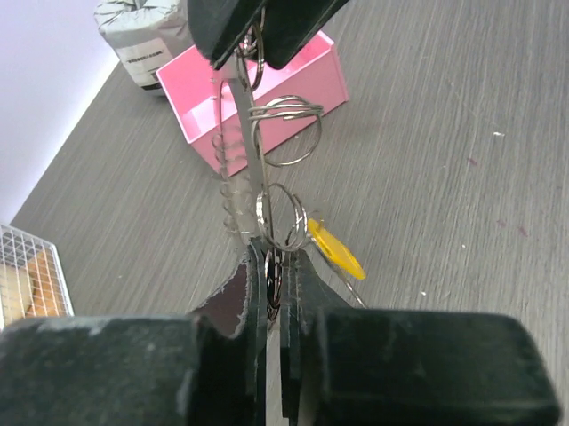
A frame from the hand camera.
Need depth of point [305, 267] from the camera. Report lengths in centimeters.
11.8 cm
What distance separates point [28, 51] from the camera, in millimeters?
522 mm
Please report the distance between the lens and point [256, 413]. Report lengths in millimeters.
72 mm
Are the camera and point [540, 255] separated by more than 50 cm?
no
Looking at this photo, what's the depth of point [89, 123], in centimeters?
55.8 cm
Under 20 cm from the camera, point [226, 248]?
no
